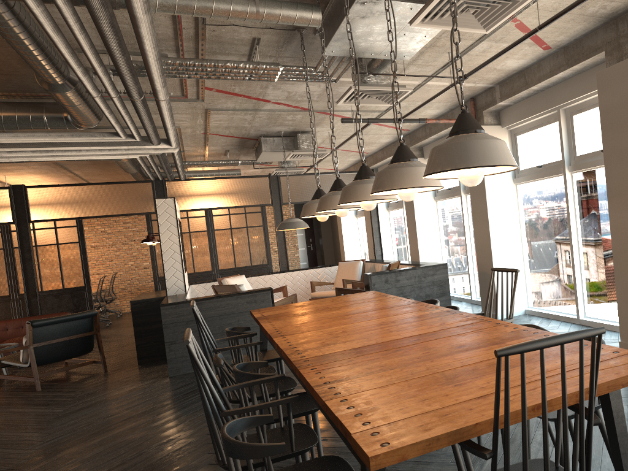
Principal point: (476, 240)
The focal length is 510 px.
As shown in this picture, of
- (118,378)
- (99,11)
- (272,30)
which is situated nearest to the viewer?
(99,11)

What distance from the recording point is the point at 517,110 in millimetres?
6738

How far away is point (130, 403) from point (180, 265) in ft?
7.81

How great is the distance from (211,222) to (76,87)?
6.81 metres

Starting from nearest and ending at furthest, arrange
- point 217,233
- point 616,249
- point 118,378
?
point 616,249, point 118,378, point 217,233

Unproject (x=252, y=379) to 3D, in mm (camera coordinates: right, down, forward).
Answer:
(-1142, 710, 2612)

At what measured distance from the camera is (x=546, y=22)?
3735 millimetres

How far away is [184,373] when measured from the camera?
5.77 metres

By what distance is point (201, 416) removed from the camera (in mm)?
4238

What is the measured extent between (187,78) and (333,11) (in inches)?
64.8

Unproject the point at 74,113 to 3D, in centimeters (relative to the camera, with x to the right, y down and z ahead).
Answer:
(-372, -117, 472)

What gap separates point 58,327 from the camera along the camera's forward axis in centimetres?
598

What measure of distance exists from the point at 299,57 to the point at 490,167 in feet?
11.8

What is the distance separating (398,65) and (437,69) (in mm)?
484

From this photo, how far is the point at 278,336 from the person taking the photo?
3.19 meters

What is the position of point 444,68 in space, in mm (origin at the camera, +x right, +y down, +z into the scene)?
(-348, -1900, 5648)

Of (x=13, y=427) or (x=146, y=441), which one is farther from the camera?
(x=13, y=427)

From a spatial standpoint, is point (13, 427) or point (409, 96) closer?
point (13, 427)

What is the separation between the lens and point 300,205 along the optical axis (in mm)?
17483

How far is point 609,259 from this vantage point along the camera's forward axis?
5.77 metres

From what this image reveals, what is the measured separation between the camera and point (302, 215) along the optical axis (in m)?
4.13

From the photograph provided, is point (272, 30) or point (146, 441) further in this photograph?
point (272, 30)

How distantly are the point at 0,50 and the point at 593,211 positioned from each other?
5.57 metres
